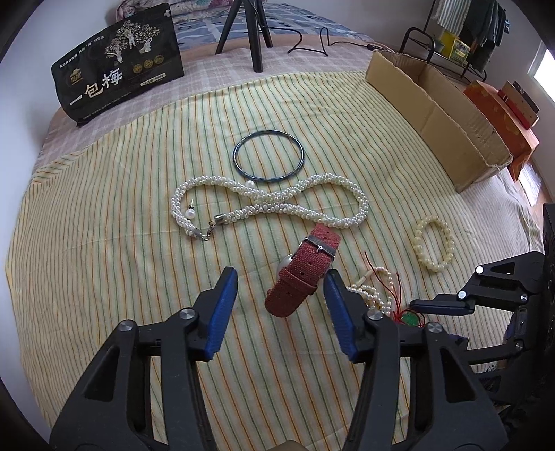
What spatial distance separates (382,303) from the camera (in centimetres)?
14.6

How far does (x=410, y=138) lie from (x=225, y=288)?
0.284 meters

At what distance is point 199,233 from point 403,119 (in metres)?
0.308

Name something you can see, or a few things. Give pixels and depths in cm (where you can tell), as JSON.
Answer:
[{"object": "twisted pearl necklace", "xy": [271, 201]}, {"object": "dark bangle", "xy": [269, 156]}, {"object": "loose pearl earring", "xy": [190, 212], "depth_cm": 16.9}, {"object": "red-strapped wristwatch", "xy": [302, 274], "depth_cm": 10.7}, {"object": "striped bedspread", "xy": [104, 215], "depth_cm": 16.3}, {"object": "open cardboard box", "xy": [434, 115], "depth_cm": 19.4}]

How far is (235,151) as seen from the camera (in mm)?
205

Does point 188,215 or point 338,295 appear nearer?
point 338,295

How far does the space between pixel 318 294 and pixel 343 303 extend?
0.226 ft

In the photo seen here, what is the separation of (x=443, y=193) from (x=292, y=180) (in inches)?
7.36

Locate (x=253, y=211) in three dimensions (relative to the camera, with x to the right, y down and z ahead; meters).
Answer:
(-0.021, -0.006, 0.175)

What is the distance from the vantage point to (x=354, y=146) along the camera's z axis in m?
0.217

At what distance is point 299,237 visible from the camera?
17.0cm

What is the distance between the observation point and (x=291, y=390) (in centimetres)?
11.9

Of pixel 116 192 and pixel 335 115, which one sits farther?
pixel 335 115

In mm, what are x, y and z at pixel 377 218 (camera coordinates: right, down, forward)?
(90, 0, 180)

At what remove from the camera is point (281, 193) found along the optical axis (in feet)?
0.583

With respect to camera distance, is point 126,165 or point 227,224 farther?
point 126,165

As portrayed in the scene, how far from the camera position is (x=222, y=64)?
0.304 meters

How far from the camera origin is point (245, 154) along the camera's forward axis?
204 millimetres
